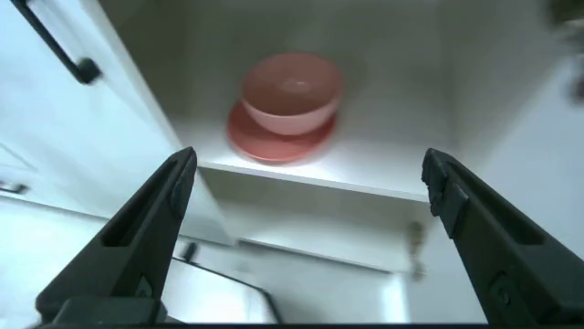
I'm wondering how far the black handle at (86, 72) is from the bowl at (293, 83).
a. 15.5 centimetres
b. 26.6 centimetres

b. 26.6 centimetres

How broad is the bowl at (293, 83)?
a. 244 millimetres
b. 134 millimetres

b. 134 millimetres

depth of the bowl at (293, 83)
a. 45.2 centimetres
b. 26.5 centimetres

a. 45.2 centimetres

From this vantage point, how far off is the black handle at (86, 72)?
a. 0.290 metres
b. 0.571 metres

a. 0.290 metres

